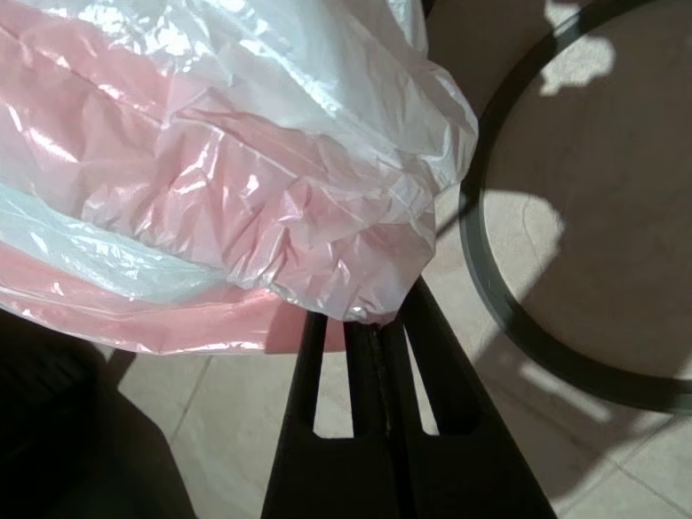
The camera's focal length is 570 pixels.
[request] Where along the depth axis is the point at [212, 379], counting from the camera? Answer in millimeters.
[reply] 526 millimeters from the camera.
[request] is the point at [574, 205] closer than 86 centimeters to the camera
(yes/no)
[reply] yes
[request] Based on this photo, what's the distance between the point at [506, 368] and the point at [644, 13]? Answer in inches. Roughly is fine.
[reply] 9 inches
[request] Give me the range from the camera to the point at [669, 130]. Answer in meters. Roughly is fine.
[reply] Estimated at 0.33 meters.
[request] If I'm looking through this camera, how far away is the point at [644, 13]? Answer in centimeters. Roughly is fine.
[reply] The depth is 32 centimeters.
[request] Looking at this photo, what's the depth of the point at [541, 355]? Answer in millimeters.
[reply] The point at [541, 355] sits about 396 millimeters away.
